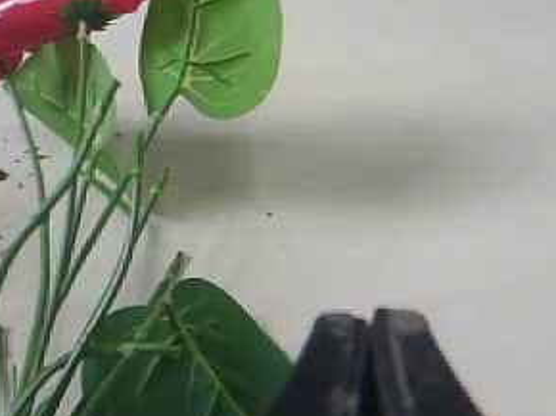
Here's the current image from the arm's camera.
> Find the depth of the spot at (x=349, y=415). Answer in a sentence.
The distance from the camera to the spot at (x=349, y=415) is 0.091m.
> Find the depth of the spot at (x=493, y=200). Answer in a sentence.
The distance from the camera to the spot at (x=493, y=200) is 0.466m.
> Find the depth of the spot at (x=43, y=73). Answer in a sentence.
The distance from the camera to the spot at (x=43, y=73) is 0.454m.
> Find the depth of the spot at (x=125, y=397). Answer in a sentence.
The distance from the camera to the spot at (x=125, y=397) is 0.352m.
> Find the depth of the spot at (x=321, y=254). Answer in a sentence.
The distance from the camera to the spot at (x=321, y=254) is 0.436m.
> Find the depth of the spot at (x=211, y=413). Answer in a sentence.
The distance from the camera to the spot at (x=211, y=413) is 0.344m.
